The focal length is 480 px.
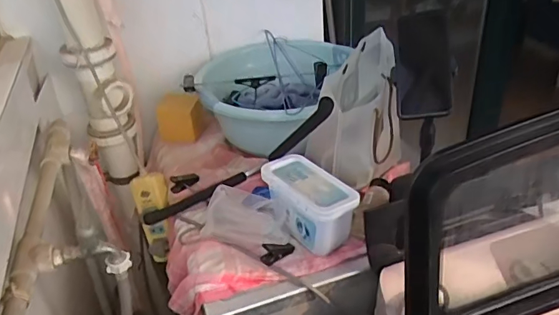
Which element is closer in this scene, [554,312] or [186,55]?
[554,312]

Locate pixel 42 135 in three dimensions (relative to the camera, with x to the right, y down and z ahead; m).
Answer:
(-0.468, -0.044, 0.938)

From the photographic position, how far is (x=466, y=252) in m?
0.715

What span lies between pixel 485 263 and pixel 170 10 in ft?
2.759

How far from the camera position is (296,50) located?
3.736ft

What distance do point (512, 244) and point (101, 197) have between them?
2.434ft

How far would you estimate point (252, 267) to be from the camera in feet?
2.403

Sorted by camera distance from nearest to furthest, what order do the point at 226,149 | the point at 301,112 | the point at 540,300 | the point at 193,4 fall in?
the point at 540,300
the point at 301,112
the point at 226,149
the point at 193,4

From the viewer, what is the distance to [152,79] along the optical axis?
1.204m

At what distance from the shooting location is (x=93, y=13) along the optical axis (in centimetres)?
95.4

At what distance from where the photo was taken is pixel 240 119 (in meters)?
0.876

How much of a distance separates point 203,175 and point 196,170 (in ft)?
0.073

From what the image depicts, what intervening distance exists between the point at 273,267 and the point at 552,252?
0.449 meters

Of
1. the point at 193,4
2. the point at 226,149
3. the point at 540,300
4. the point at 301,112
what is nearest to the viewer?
the point at 540,300

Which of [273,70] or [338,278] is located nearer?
[338,278]

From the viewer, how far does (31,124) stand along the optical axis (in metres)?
0.942

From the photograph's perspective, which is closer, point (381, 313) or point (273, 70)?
point (381, 313)

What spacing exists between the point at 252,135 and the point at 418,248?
0.422 metres

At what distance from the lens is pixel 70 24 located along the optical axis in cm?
93.8

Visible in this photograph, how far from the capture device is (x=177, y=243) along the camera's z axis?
2.563 feet

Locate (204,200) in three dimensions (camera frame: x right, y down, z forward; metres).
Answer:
(-0.137, 0.078, 0.866)

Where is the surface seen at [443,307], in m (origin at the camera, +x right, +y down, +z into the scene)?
(0.227, 0.208, 0.661)

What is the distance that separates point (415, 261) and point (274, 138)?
38.8cm
